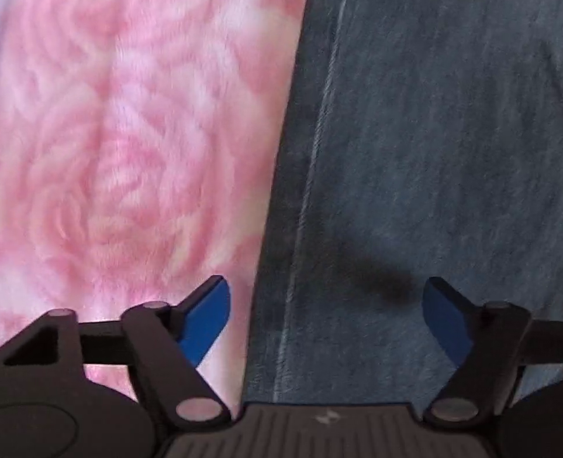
depth to the surface at 61,53 = 0.162 m
dark jeans pixel = 500,87
